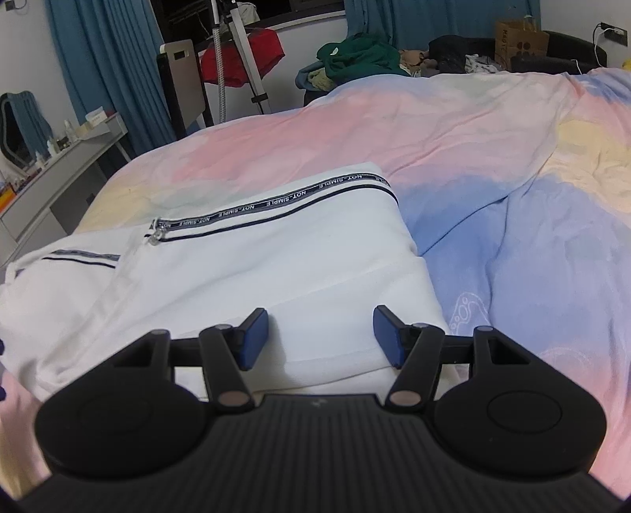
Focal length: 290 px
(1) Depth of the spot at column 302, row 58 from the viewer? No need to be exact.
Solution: 1510 mm
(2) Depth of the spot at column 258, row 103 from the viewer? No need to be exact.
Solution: 1138 mm
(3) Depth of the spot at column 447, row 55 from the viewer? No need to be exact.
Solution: 1099 mm
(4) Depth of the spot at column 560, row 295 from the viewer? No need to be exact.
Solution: 180 mm
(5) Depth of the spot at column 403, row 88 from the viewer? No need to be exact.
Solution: 523 mm
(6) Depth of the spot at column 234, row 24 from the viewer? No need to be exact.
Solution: 890 mm
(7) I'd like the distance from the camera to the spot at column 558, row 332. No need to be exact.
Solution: 163 mm
